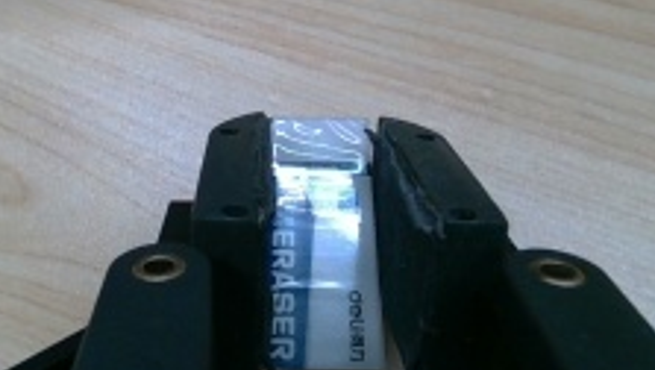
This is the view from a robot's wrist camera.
Work out how far the point at (380, 236) is from the camera's viewpoint. (in cm)
Somewhere near 9 cm.

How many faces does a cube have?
A cube has six faces.

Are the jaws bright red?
No, they're black.

Quick check: how far is the point at (380, 236) from the small eraser at pixel (321, 268) in cm?
Just about 1 cm.

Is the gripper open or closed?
It's closed around an object, with the jaws held apart by it.

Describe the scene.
A black gripper holds a shiny, plastic-wrapped eraser between its two jaws. The eraser has a blue and white label with printed lettering. Behind it is a light wood-grain surface.

